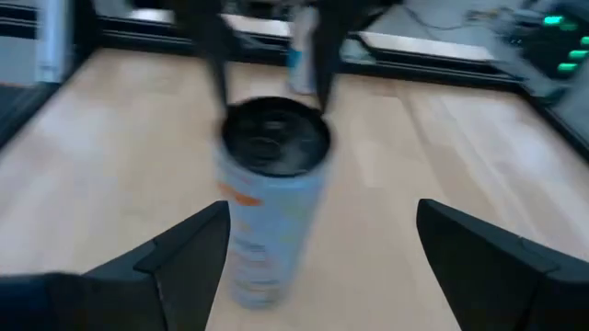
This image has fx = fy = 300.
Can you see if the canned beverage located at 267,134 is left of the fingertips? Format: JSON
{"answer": true}
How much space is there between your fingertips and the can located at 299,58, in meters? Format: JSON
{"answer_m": 0.337}
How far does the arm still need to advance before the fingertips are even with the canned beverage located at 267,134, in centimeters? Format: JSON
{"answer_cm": 4.4}
